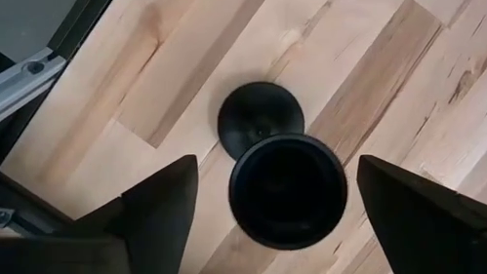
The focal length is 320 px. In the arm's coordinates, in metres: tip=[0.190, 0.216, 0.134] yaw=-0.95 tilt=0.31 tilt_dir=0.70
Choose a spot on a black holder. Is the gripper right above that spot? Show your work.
Black holder: pixel (288, 185)
Going straight down, the gripper lands at: (284, 165)
Offset right in the image ~ 0.000 m
Offset up in the image ~ -0.003 m
Image right, in the arm's axes = (cos(yaw), sin(yaw)) = (cos(-0.95), sin(-0.95)) = (0.582, -0.813)
Image up, in the arm's axes = (-sin(yaw), cos(yaw)) = (0.813, 0.582)
Move = offset right * image right + offset up * image up = 0.000 * (0.582, -0.813) + (-0.003) * (0.813, 0.582) = (-0.002, -0.002) m
New position = tip + move = (0.190, 0.216) + (-0.002, -0.002) = (0.188, 0.214) m
Distance to move = sqrt((-0.002)**2 + (-0.002)**2) = 0.003 m
Lined up (within 0.02 m)? 0.003 < 0.02, so yes
